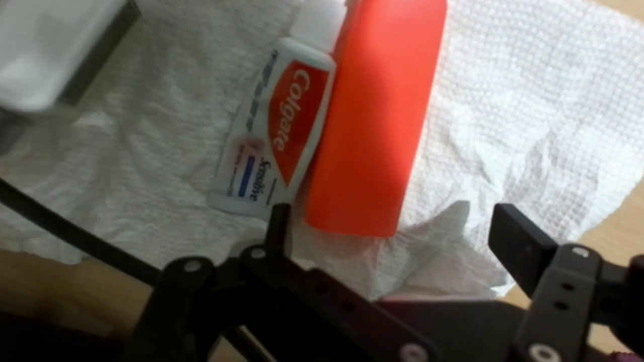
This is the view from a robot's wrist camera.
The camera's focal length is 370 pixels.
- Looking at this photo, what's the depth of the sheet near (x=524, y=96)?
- approx. 0.165 m
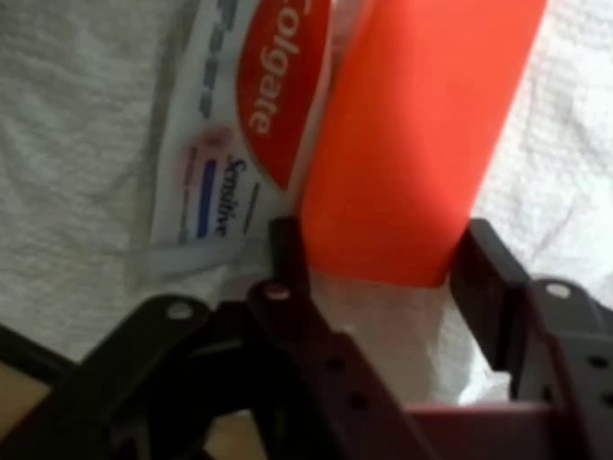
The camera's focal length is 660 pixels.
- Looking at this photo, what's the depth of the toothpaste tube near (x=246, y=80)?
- approx. 0.145 m
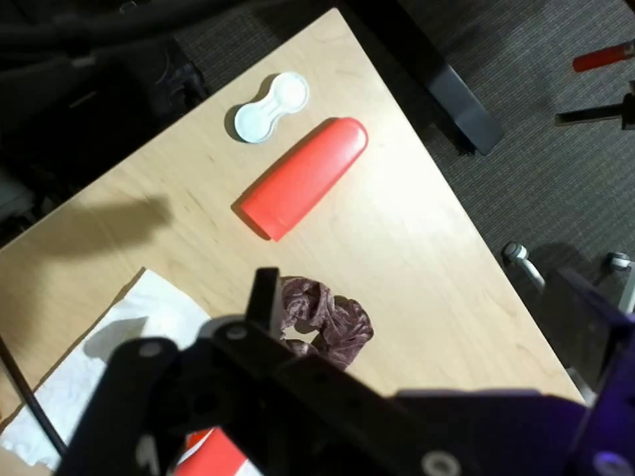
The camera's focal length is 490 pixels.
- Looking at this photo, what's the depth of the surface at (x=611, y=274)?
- approx. 1.403 m
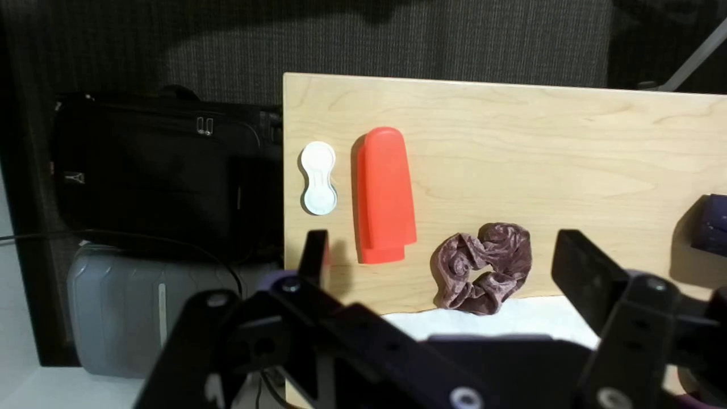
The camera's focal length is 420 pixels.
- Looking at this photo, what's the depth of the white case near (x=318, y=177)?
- approx. 0.378 m
